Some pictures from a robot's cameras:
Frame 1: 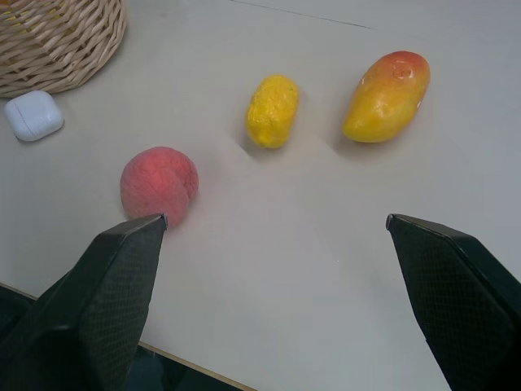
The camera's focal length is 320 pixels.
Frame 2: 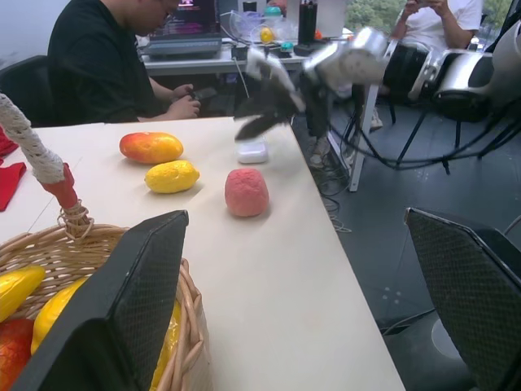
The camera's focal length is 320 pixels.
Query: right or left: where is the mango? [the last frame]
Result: Left
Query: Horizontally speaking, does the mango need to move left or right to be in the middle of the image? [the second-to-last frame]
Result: Left
